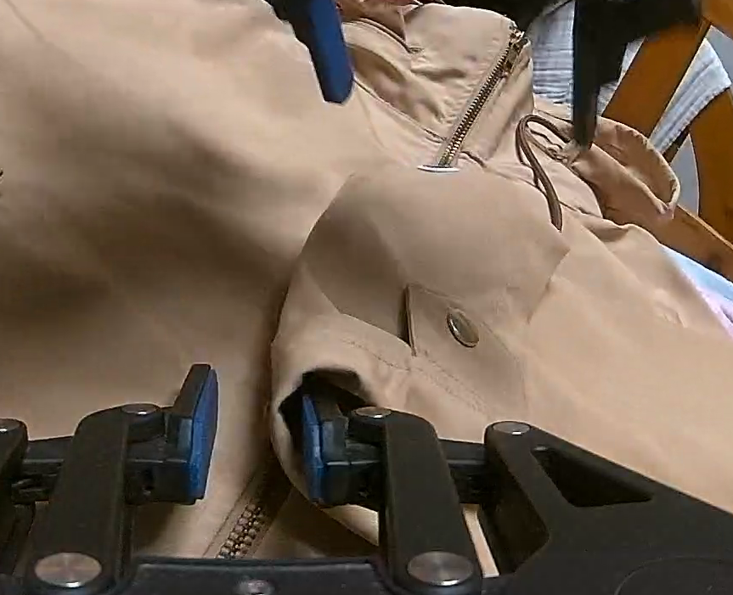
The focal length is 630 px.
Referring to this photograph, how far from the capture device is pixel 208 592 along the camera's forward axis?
0.055 m

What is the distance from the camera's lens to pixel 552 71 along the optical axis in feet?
2.874

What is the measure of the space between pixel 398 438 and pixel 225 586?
0.043 meters

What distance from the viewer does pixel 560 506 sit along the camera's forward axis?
7.3cm

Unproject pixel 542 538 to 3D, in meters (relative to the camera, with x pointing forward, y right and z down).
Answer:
(0.069, 0.021, 0.028)

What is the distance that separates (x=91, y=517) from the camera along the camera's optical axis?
0.209ft

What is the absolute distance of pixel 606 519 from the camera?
0.225ft

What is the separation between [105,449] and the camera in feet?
0.269

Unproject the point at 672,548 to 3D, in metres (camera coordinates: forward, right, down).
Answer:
(0.062, 0.035, 0.029)

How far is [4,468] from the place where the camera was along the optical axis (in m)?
0.075

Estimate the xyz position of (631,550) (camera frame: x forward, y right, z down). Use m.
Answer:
(0.062, 0.030, 0.028)

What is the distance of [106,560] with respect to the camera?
0.184 feet

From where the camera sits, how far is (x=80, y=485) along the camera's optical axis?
0.070 m

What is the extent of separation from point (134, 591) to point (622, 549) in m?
0.051
